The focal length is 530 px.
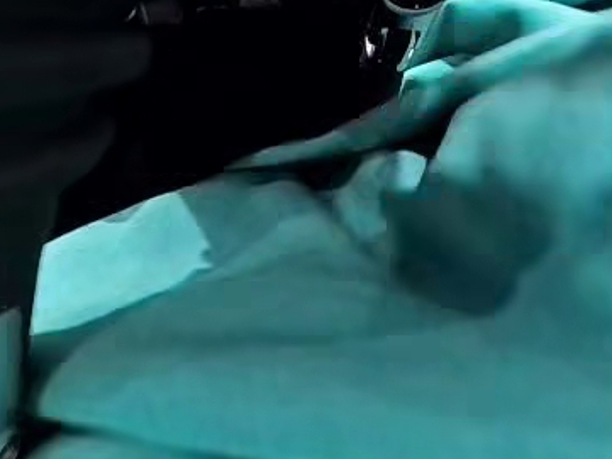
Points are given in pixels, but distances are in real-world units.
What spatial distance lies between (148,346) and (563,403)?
0.072 m

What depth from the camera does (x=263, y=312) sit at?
0.099m

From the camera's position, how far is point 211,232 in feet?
0.362

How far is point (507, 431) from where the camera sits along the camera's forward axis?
0.300 feet

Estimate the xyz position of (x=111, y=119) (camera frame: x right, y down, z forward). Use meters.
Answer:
(-0.025, -0.014, 0.066)

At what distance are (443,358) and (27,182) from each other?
0.074 m

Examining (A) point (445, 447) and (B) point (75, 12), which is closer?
(B) point (75, 12)

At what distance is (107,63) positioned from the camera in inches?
2.29

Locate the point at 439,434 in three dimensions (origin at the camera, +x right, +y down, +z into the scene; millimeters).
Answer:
(22, 34, 90)

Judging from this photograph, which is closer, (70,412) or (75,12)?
(75,12)

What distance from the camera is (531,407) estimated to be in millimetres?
94

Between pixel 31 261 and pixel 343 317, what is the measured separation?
0.183ft

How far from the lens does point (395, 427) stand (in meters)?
0.089

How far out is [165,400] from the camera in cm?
8.6

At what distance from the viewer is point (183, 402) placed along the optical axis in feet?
0.282

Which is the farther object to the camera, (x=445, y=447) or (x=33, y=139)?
(x=445, y=447)

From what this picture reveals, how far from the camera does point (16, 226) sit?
0.200 feet

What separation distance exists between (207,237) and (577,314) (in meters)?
0.071

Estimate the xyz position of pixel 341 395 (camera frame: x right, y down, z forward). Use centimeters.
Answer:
(0.6, 2.8, 9.1)

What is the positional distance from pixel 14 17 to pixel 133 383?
0.200ft

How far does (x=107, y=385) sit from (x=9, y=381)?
1.6 centimetres
